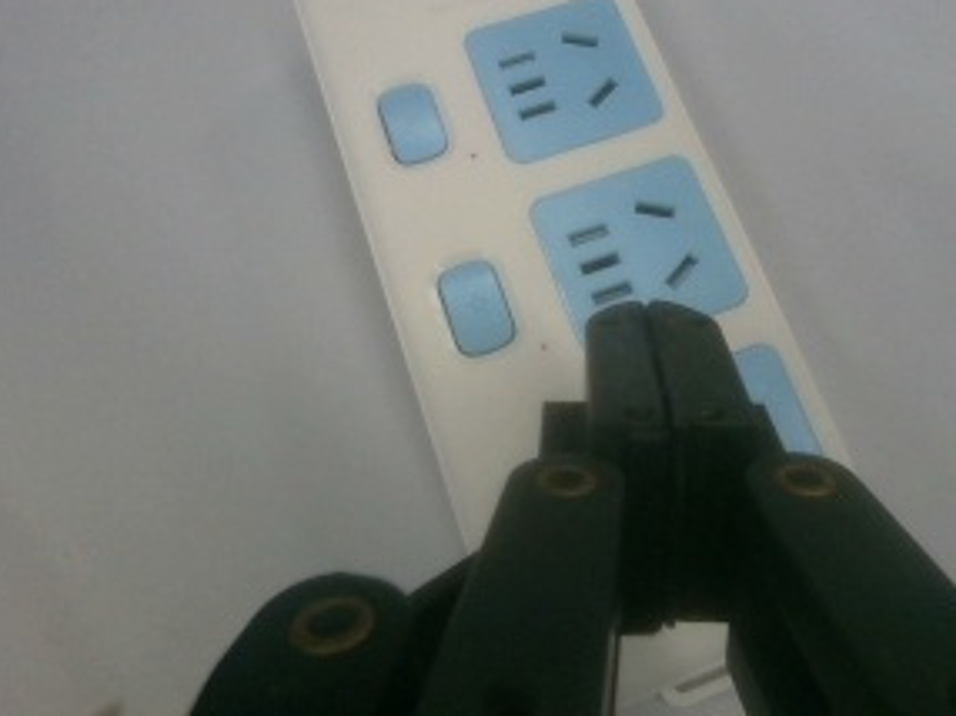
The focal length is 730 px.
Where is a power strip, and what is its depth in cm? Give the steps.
Position in the image: (549, 209)
Edges: (378, 271), (709, 164)
Span in pixels = √((709 − 378)² + (271 − 164)²) = 348 px
Actual span ≈ 6.9 cm
Distance = focal length × actual span ÷ span in pixels = 730 × 6.9 ÷ 348 = 14.5 cm
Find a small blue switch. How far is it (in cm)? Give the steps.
Position in the image: (469, 289)
Edges: (463, 267), (490, 349)
Span in pixels = √((490 − 463)² + (349 − 267)²) = 86 px
Actual span ≈ 1.7 cm
Distance = focal length × actual span ÷ span in pixels = 730 × 1.7 ÷ 86 = 14.4 cm
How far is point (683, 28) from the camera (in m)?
0.19
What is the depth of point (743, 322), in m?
0.14
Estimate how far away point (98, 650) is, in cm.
14.6
